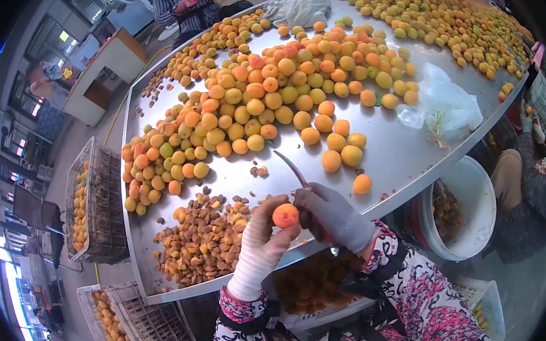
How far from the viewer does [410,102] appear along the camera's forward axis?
1.358 feet

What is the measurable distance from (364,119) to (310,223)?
33.7 centimetres

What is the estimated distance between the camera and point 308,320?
0.444m

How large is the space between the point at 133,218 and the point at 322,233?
1.935 ft

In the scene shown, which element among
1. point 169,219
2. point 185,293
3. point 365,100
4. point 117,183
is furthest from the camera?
point 117,183

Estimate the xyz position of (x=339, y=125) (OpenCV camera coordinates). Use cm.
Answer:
(15.5, -10.8, 43.8)

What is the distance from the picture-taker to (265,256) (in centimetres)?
25.6

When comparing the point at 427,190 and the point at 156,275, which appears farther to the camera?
the point at 156,275

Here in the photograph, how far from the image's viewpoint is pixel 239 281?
0.261 m

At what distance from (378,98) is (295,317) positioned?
0.713 metres

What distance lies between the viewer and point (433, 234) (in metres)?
0.362

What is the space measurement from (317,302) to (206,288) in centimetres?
33.4

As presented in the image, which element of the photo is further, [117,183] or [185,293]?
[117,183]

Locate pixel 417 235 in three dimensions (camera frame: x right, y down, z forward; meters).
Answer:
(0.458, 0.200, 0.476)

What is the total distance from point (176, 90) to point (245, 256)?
2.486 ft

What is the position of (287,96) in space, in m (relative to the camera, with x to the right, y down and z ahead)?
(0.036, -0.185, 0.470)

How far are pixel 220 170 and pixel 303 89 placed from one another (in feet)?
1.016

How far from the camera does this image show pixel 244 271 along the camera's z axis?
0.853ft

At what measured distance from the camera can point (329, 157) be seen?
414 mm

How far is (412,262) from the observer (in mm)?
217

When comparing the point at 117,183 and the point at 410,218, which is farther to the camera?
the point at 117,183

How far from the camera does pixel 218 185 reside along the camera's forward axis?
50.6 centimetres

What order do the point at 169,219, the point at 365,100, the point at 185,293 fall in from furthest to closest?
the point at 169,219
the point at 365,100
the point at 185,293
